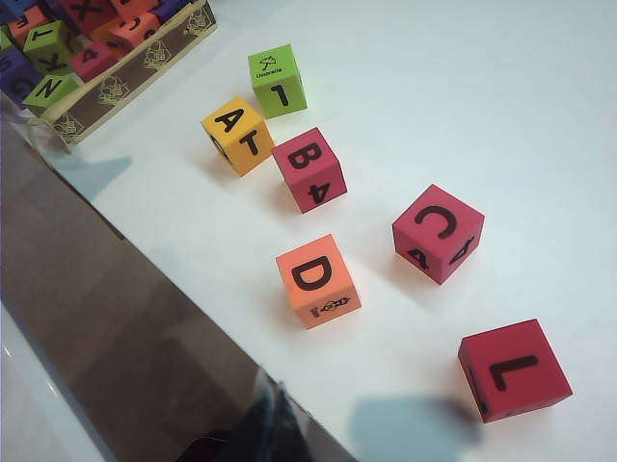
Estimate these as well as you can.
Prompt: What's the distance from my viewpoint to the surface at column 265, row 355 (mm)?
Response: It's about 375 mm away.

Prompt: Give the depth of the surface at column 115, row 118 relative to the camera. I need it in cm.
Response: The depth is 57.2 cm.

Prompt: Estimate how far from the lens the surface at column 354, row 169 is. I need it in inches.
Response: About 17.7 in.

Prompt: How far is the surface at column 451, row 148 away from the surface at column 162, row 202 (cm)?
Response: That's roughly 31.2 cm.

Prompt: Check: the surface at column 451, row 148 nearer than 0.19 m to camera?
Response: nope

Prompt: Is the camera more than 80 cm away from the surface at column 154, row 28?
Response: nope

